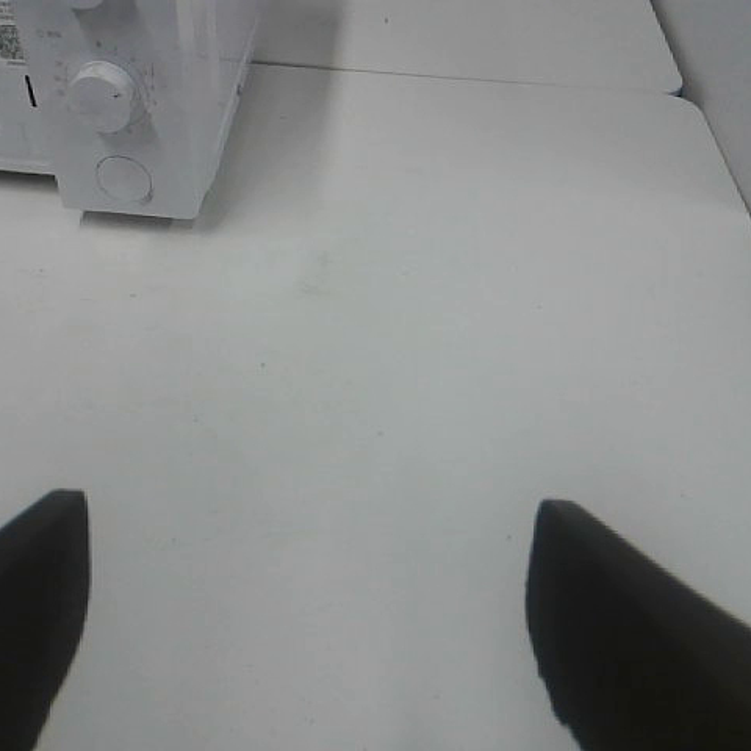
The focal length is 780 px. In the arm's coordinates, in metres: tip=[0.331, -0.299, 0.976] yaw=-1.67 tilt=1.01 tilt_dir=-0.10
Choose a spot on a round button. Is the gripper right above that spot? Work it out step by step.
Round button: pixel (124, 179)
Where the gripper would land: below the picture
Gap right in the picture ~ -0.117 m
Gap up in the picture ~ 0.345 m
Picture right, in the arm's axes = (cos(yaw), sin(yaw)) = (cos(-1.67), sin(-1.67)) = (-0.099, -0.995)
Picture up, in the arm's axes = (-sin(yaw), cos(yaw)) = (0.995, -0.099)
Move = gap right * picture right + gap up * picture up = -0.117 * (-0.099, -0.995) + 0.345 * (0.995, -0.099) = (0.355, 0.082) m
Goal = tip + move = (0.331, -0.299) + (0.355, 0.082) = (0.686, -0.217) m
Distance to move = sqrt(0.355**2 + 0.082**2) = 0.364 m
Lined up (within 0.02 m)? 0.364 >= 0.02, so no
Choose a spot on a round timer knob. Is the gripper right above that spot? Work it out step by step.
Round timer knob: pixel (104, 94)
Where the gripper would land: below the picture
Gap right in the picture ~ -0.115 m
Gap up in the picture ~ 0.335 m
Picture right, in the arm's axes = (cos(yaw), sin(yaw)) = (cos(-1.67), sin(-1.67)) = (-0.099, -0.995)
Picture up, in the arm's axes = (-sin(yaw), cos(yaw)) = (0.995, -0.099)
Move = gap right * picture right + gap up * picture up = -0.115 * (-0.099, -0.995) + 0.335 * (0.995, -0.099) = (0.345, 0.081) m
Goal = tip + move = (0.331, -0.299) + (0.345, 0.081) = (0.676, -0.218) m
Distance to move = sqrt(0.345**2 + 0.081**2) = 0.354 m
Lined up (within 0.02 m)? 0.354 >= 0.02, so no
